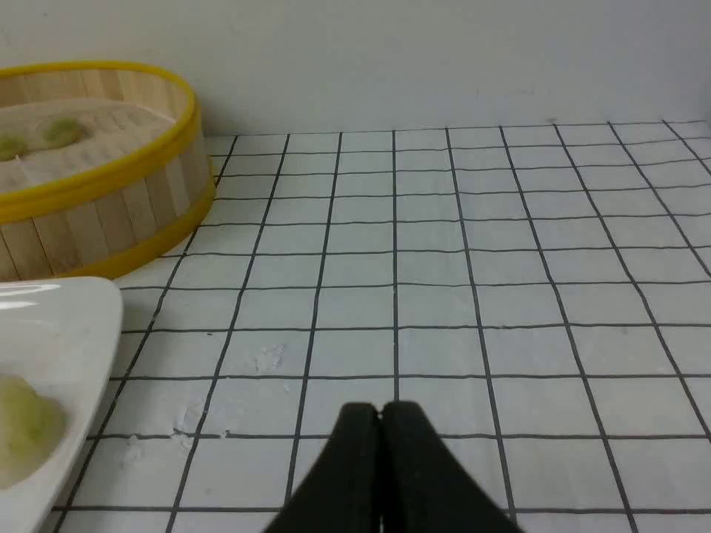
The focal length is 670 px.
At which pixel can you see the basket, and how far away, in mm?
[41,215], 394 mm

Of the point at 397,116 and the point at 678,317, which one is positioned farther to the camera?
the point at 397,116

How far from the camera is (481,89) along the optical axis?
56.5cm

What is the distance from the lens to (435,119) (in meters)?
0.582

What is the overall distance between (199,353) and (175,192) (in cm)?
14.2

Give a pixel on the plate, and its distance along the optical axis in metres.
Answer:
[55, 317], 0.374 metres

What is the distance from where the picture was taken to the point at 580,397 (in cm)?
31.5

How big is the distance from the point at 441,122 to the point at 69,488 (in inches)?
16.39

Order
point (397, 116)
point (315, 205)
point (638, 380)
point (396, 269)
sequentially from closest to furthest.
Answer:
point (638, 380) < point (396, 269) < point (315, 205) < point (397, 116)

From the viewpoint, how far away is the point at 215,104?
0.585 m

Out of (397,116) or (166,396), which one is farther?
(397,116)

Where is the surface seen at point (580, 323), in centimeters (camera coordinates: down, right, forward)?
(3.1, 12.0, 36.0)

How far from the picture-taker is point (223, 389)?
0.337m

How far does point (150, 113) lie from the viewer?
532 mm

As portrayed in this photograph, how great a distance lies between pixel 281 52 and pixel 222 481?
14.85 inches

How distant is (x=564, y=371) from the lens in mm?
330

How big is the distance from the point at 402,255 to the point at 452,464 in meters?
0.336

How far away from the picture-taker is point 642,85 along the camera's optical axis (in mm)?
556

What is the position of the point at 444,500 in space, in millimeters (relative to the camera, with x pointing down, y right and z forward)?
(29, 11, 82)
